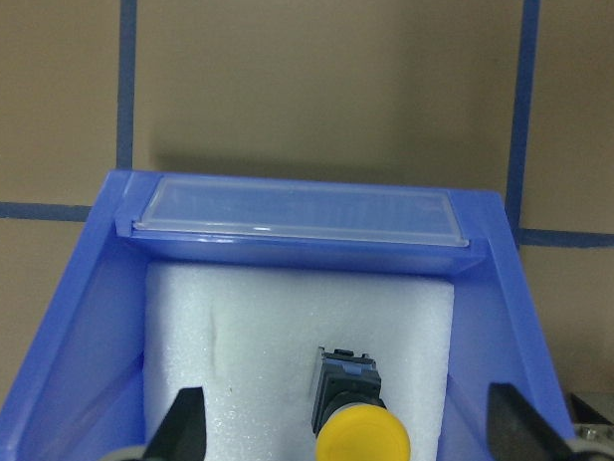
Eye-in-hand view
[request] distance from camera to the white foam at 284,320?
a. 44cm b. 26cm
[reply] b
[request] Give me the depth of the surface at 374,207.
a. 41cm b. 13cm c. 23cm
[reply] c
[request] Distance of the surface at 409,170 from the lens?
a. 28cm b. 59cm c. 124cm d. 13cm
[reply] a
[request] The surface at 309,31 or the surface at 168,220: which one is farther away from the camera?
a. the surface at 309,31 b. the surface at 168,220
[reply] a
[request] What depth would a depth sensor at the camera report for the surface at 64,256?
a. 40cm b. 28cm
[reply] b
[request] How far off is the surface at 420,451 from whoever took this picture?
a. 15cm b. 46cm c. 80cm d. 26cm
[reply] d
